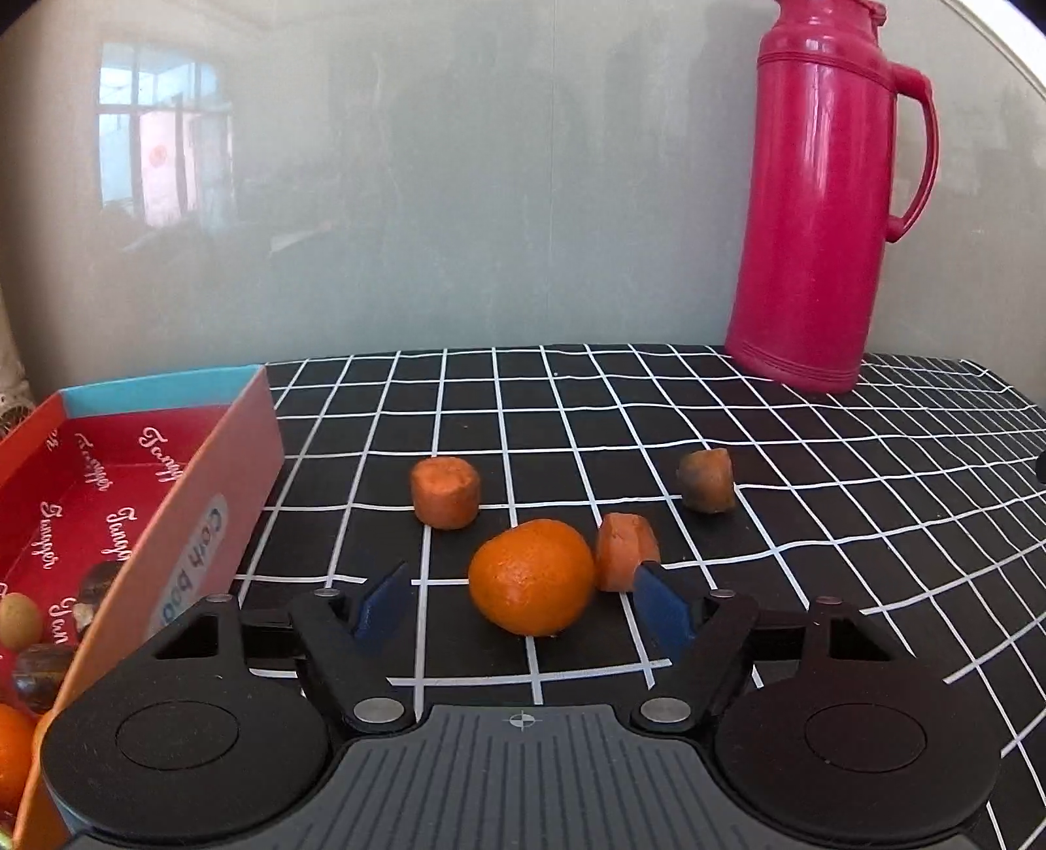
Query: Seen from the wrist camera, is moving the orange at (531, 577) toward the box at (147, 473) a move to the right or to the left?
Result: left
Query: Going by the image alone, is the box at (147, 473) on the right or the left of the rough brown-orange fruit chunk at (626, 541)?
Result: left
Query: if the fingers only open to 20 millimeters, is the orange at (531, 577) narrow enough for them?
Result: no
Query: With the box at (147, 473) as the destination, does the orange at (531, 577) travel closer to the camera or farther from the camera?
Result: farther
